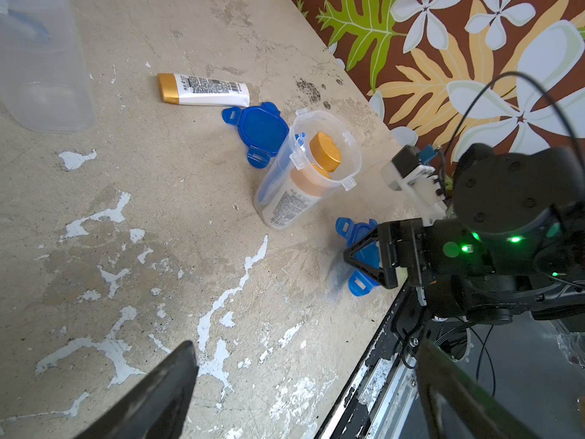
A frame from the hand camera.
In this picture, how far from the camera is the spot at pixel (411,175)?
Somewhere near 28.0 cm.
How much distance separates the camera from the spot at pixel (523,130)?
Maybe 44.8 cm.
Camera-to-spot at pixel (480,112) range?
I'd estimate 48.3 cm.
